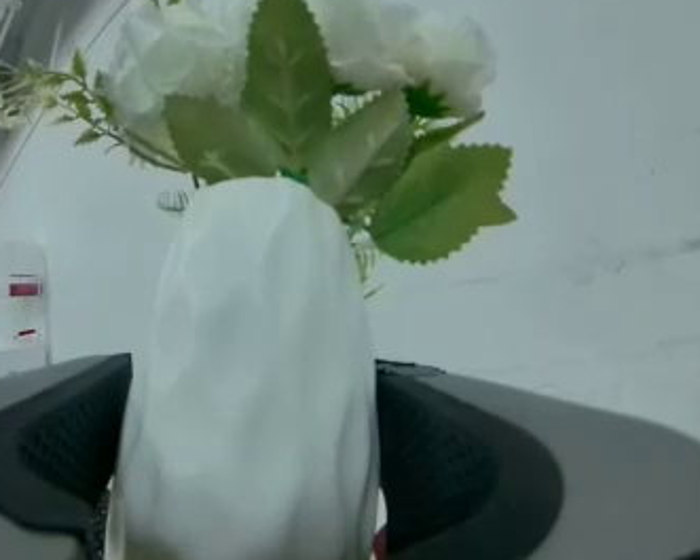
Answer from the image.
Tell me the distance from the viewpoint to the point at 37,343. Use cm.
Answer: about 116.7 centimetres
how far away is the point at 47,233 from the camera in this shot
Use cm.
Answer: about 120.1 centimetres
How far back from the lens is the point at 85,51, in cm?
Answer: about 96.1 centimetres
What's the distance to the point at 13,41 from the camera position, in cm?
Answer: about 141.1 centimetres
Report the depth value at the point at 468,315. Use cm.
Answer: about 45.8 centimetres
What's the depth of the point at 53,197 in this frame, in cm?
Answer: about 114.0 centimetres
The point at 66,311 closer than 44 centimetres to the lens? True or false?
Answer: false
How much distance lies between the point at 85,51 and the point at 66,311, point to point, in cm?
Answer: about 135.1 centimetres
